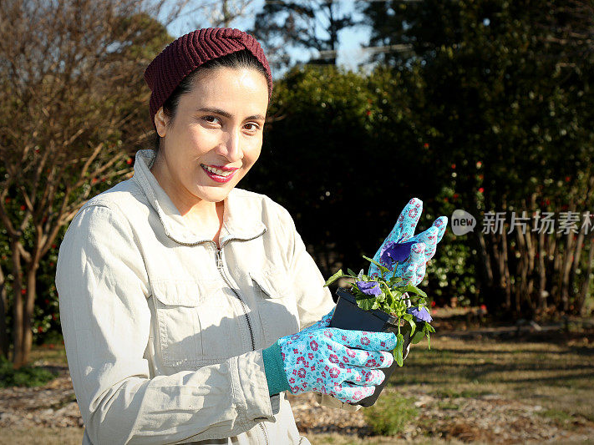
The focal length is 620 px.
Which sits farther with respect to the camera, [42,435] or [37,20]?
[37,20]

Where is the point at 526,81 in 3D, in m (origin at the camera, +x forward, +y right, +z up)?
(6.76, 2.53, 1.55)

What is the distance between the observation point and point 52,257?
22.5 feet

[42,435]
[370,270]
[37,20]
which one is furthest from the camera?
[37,20]

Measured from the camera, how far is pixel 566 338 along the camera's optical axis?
6.72 m

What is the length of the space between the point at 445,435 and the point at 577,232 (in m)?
4.45

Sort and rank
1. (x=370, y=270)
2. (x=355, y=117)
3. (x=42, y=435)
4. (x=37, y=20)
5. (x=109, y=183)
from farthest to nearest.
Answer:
(x=355, y=117) → (x=109, y=183) → (x=37, y=20) → (x=42, y=435) → (x=370, y=270)

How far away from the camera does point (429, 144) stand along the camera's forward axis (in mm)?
7525

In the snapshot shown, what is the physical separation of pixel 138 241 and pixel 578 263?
7.54m

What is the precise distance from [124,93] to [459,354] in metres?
4.09

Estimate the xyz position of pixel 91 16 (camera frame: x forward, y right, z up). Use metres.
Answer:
(5.07, -1.69, 1.69)

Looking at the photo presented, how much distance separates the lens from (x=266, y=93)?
1698 mm

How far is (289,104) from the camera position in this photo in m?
8.02

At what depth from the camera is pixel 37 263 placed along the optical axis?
5905mm

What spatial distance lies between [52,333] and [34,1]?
388 centimetres

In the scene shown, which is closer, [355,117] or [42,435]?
[42,435]

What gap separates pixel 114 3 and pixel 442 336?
192 inches

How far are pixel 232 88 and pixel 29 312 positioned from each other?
512 centimetres

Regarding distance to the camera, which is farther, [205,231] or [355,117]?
[355,117]

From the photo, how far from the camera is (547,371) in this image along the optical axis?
5597 mm

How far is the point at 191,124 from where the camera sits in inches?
63.0

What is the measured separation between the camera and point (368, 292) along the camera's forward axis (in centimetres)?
152

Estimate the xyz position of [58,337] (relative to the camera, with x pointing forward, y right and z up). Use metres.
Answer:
(7.25, -2.79, -1.35)
